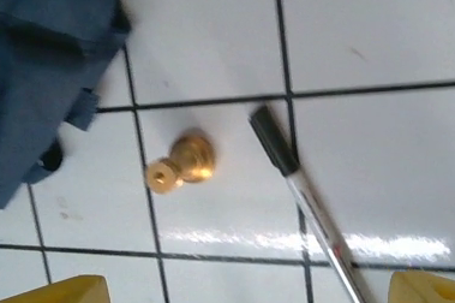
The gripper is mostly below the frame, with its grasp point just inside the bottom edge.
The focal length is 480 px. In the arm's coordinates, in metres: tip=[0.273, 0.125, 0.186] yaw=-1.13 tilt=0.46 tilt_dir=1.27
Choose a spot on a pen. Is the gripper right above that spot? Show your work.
Pen: pixel (312, 217)
Spot straight below the gripper: (356, 136)
Gap right in the picture ≈ -0.023 m
Gap up in the picture ≈ -0.047 m
Picture right, in the arm's axes = (cos(yaw), sin(yaw)) = (cos(-1.13), sin(-1.13)) = (0.427, -0.904)
Picture up, in the arm's axes = (-sin(yaw), cos(yaw)) = (0.904, 0.427)
Move = gap right · picture right + gap up · picture up = -0.023 · (0.427, -0.904) + (-0.047) · (0.904, 0.427) = (-0.052, 0.001) m
New position = tip + move = (0.273, 0.125) + (-0.052, 0.001) = (0.221, 0.126) m
Distance to move = √((-0.052)² + 0.001²) = 0.052 m
Lined up (within 0.02 m)? 0.052 ≥ 0.02, so no
